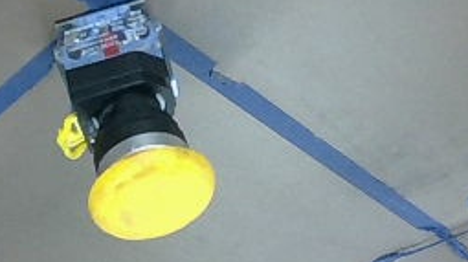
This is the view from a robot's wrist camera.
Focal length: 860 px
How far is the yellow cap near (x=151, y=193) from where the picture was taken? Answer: 23.4 cm
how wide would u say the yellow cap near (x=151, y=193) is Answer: 3.5 cm
